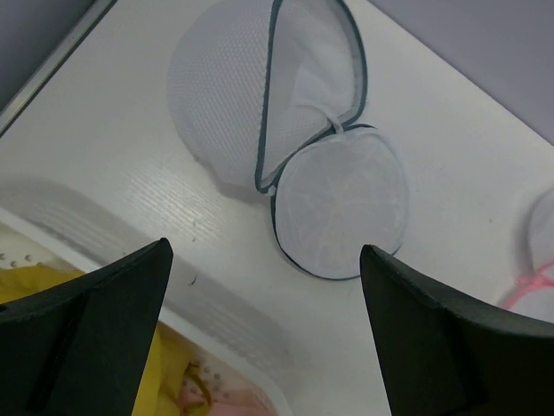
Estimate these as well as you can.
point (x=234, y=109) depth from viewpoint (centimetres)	27.4
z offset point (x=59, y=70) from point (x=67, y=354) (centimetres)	25.8
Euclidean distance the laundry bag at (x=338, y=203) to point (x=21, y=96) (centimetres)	32.7
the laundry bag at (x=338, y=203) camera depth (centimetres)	36.6
